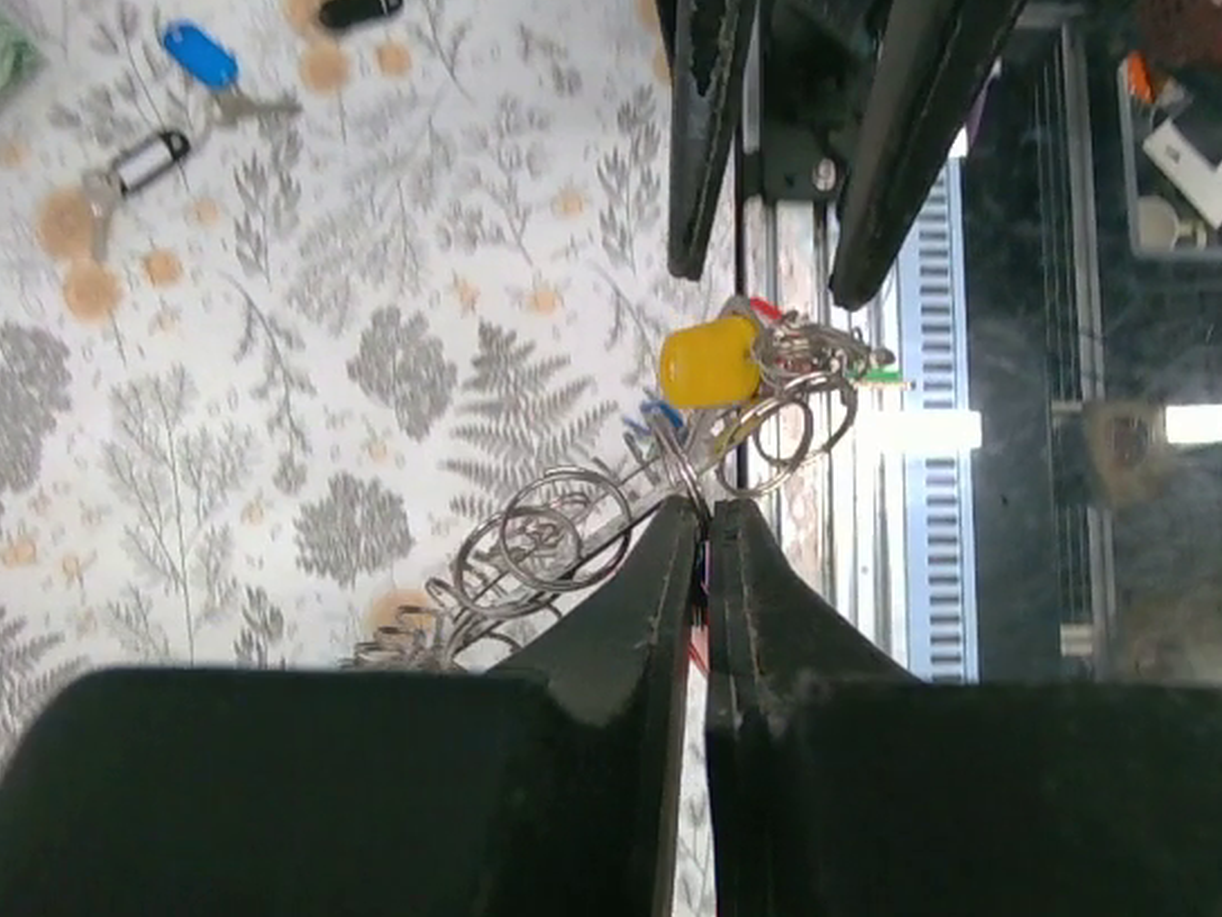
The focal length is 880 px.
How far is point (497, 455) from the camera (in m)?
0.478
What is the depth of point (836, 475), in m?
0.492
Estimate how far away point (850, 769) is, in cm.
3.1
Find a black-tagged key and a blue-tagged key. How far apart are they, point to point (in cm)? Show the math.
Black-tagged key: pixel (378, 3), depth ≈ 49.6 cm
Blue-tagged key: pixel (212, 66), depth ≈ 48.5 cm
Difference across the image ≈ 9.8 cm
Depth difference = 49.6 - 48.5 = 1.1 cm
Distance = √(difference across the image² + depth difference²) = √(9.8² + 1.1²) = 9.9 cm
